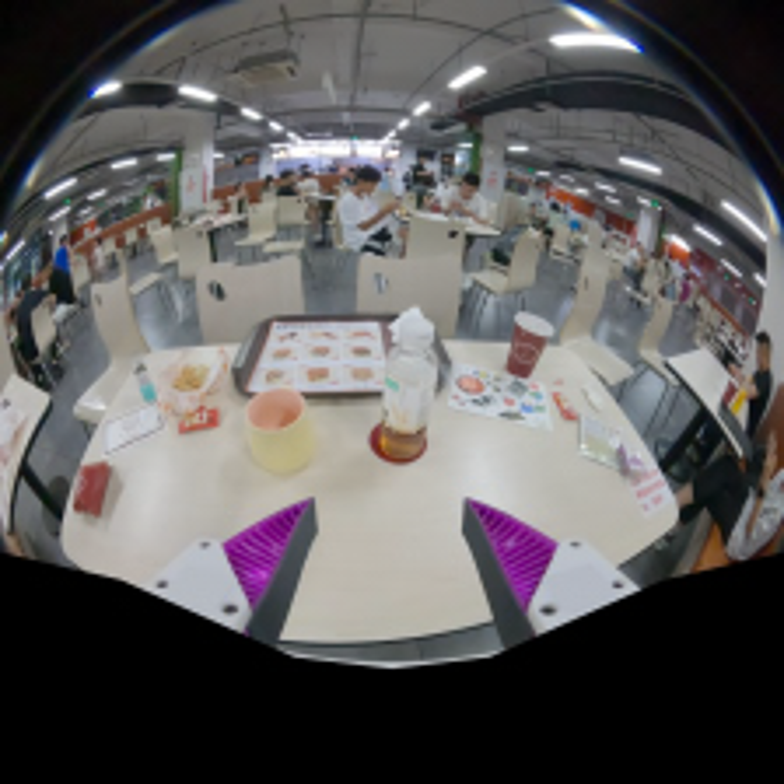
Operator: If the image were rotated by 180 degrees, would the cup seen at column 271, row 439 lie to the right or left of the bottle seen at column 411, row 369?
Robot: right
Operator: Suppose a robot must pull the cup seen at column 271, row 439, not push it, so it ends up further off-centre in the image. Which side of the cup seen at column 271, row 439 should the gripper hold, right or left?
Robot: left
